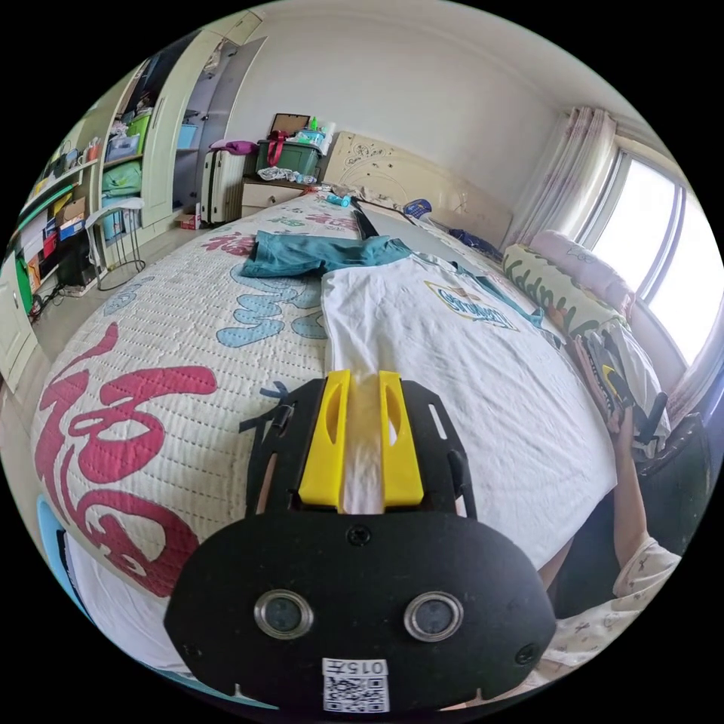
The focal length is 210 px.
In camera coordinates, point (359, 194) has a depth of 2.64m.
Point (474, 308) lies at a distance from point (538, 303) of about 2.03m.
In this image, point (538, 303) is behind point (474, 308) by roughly 1.19m.
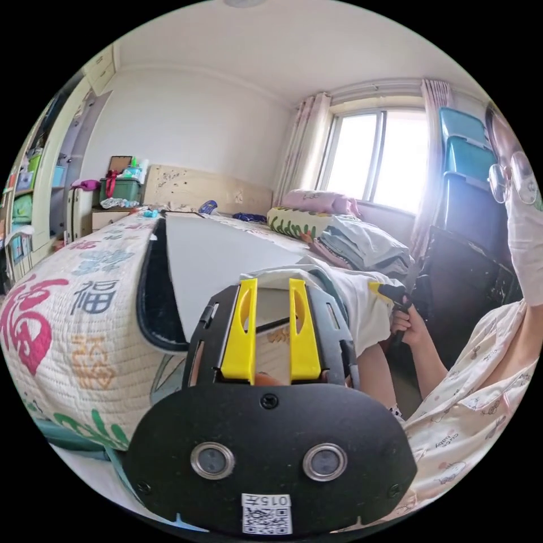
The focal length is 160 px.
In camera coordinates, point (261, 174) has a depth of 4.59m.
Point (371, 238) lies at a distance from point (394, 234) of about 1.76m.
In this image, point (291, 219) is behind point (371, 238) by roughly 1.60m.
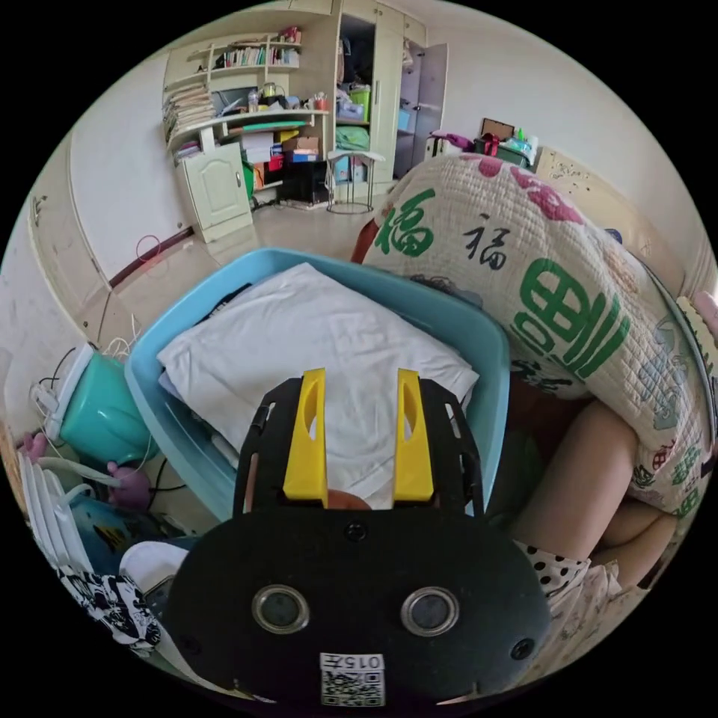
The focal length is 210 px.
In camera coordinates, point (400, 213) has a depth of 0.55m.
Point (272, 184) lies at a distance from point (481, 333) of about 4.35m.
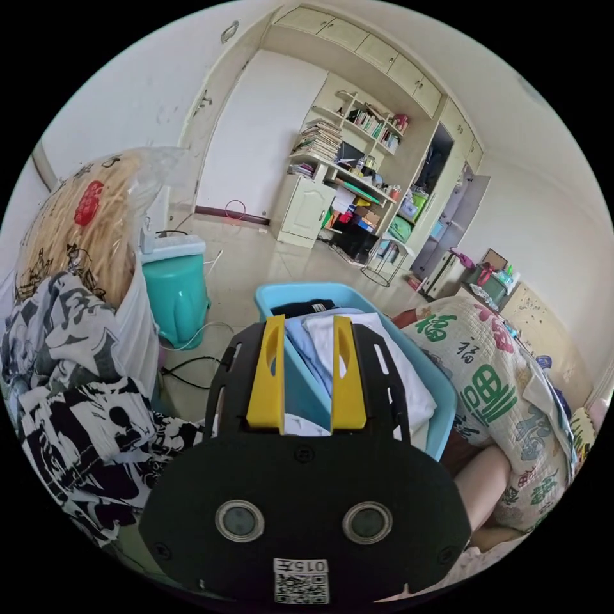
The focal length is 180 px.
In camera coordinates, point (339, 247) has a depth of 4.56m.
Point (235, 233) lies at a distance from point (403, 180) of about 4.13m.
